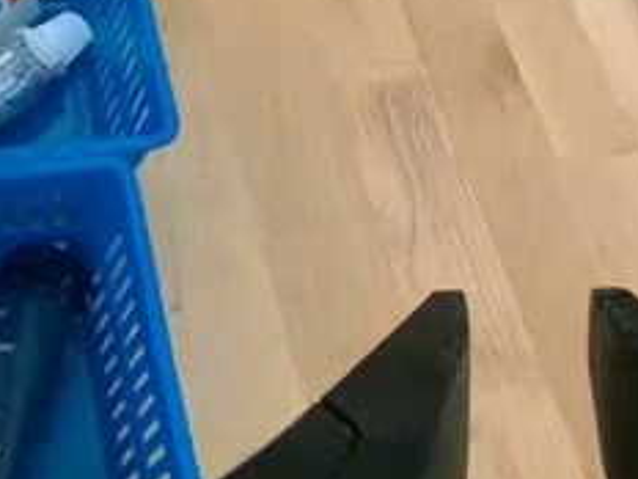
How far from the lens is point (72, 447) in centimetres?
28.3

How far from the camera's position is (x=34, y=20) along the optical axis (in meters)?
0.34

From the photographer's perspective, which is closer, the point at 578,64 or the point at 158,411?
the point at 158,411

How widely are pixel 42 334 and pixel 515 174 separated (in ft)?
0.67

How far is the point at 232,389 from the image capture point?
30.6 cm

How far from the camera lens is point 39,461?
0.905 ft

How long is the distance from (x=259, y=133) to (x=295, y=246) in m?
0.05

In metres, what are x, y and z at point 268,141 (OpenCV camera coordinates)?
(-0.019, -0.039, 0.352)

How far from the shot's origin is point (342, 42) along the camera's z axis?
383 mm

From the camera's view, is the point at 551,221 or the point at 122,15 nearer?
the point at 122,15

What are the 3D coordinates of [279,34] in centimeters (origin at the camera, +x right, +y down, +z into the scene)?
(-1.6, -8.7, 37.6)

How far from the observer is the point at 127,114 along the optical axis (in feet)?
0.99

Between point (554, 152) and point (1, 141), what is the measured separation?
0.734 feet

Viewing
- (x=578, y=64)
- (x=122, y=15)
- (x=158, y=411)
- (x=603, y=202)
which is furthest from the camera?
(x=578, y=64)

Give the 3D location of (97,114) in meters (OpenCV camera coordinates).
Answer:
(-0.077, -0.045, 0.325)

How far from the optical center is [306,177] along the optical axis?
34.9 cm

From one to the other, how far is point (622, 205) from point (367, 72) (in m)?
0.13

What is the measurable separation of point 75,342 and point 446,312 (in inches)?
8.54

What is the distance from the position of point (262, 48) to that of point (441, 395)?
1.022 feet

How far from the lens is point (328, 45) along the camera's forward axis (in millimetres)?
380

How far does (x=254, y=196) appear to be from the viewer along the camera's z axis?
1.116 feet

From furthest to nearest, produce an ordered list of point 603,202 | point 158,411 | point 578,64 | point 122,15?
point 578,64
point 603,202
point 122,15
point 158,411

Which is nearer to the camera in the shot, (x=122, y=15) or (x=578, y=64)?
(x=122, y=15)
